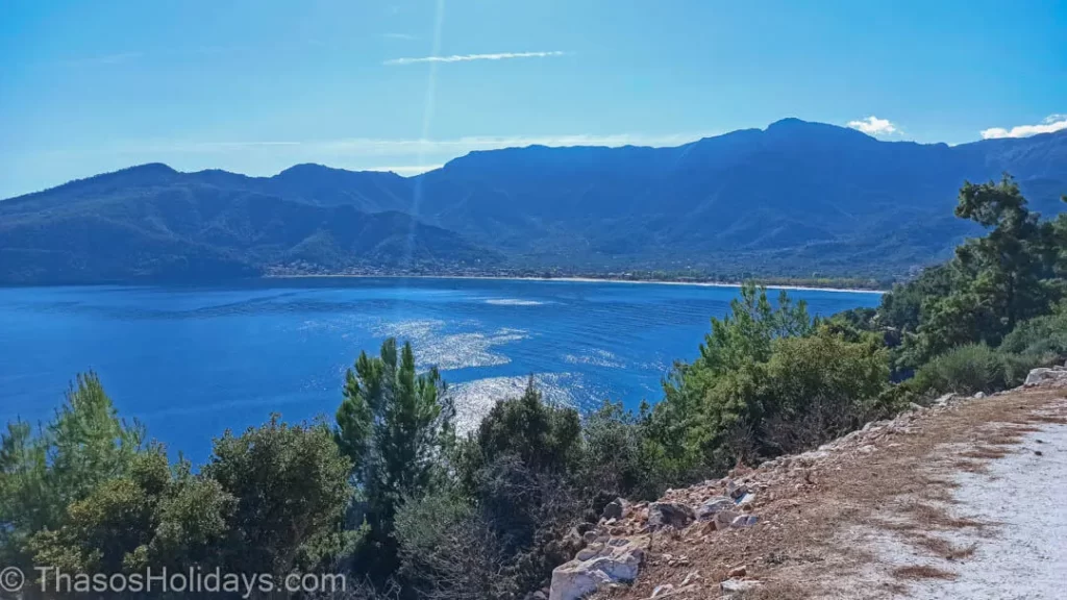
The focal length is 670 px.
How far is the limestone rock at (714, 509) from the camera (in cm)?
706.6
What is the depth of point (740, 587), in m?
5.07
